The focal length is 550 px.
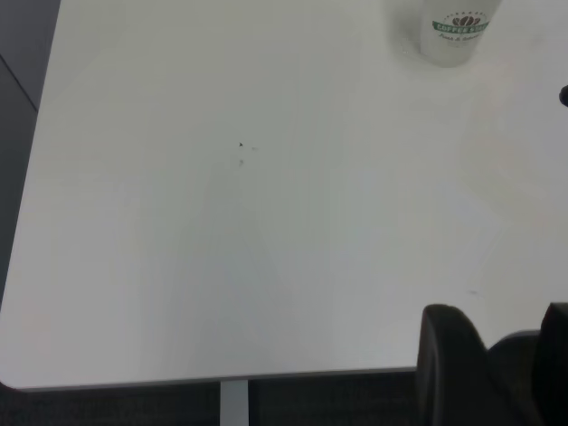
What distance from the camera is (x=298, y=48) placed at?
2.063 ft

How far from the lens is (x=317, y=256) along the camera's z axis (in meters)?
0.513

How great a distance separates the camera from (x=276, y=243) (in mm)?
521

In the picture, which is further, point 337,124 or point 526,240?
point 337,124

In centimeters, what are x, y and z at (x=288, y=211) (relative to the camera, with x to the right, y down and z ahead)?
(0.5, -0.2, 53.6)

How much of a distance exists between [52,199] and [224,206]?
17.2 cm

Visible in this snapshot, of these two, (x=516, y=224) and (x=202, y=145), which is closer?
(x=516, y=224)

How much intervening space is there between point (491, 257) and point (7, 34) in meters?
0.772

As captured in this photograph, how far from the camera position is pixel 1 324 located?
49.9 centimetres

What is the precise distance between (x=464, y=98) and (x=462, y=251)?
177 mm

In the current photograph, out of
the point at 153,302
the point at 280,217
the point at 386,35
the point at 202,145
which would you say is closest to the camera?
the point at 153,302

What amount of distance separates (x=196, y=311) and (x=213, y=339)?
0.031 meters

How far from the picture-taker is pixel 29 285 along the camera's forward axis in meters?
0.515

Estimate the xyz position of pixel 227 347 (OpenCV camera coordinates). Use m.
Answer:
(-0.049, 0.117, 0.479)

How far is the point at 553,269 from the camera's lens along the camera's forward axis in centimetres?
49.6

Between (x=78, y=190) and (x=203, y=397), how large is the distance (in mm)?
800

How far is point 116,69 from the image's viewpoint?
2.061 ft

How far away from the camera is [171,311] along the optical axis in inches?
19.54

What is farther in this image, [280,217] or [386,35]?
[386,35]

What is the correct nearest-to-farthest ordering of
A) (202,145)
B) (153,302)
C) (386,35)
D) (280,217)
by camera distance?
(153,302) < (280,217) < (202,145) < (386,35)

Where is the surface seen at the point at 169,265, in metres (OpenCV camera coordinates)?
(-0.106, 0.049, 0.517)

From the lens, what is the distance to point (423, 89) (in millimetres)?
594

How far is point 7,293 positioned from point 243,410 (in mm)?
774
